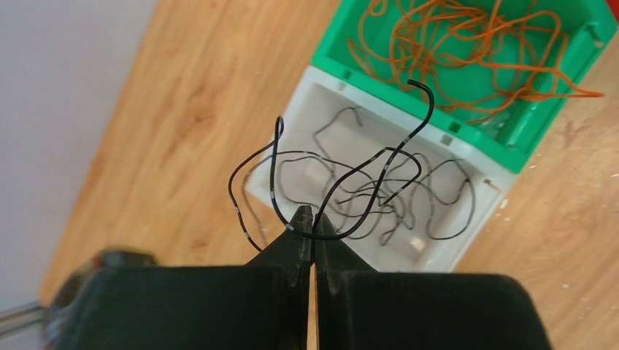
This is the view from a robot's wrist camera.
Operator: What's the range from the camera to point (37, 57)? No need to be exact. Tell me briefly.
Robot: 362 mm.
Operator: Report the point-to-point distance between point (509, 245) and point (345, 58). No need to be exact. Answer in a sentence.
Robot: I get 212 mm.
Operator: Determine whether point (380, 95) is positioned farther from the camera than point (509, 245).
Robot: No.
